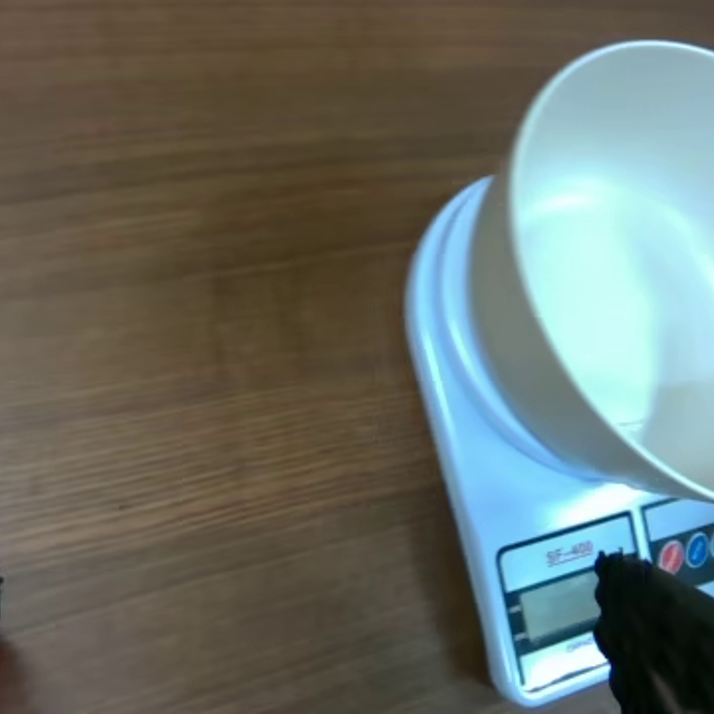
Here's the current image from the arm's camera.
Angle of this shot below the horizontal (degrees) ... 65 degrees
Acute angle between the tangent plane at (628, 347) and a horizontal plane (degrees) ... 2 degrees
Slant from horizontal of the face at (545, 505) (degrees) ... 2 degrees
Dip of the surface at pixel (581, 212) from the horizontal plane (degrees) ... 26 degrees
